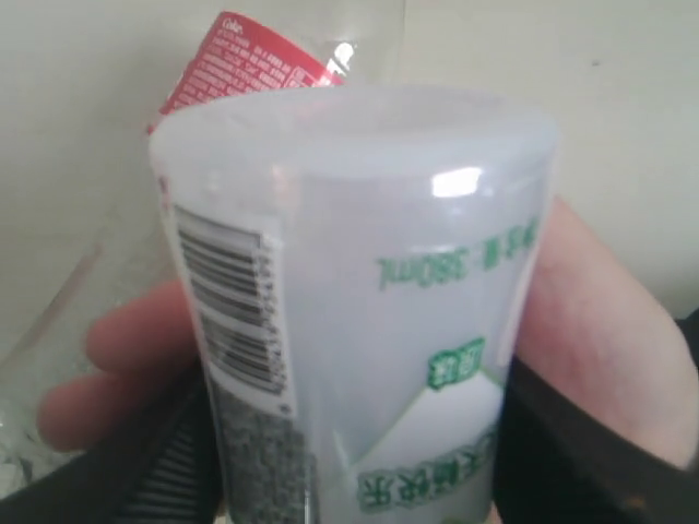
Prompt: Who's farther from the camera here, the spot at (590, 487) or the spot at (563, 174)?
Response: spot at (563, 174)

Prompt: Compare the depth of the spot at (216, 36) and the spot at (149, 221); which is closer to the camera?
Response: spot at (216, 36)

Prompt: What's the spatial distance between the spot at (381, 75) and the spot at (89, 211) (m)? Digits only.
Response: 0.130

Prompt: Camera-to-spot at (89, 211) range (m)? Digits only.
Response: 0.217

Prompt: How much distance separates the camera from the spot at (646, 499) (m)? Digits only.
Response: 0.064

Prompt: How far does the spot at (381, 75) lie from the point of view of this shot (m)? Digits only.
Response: 0.221

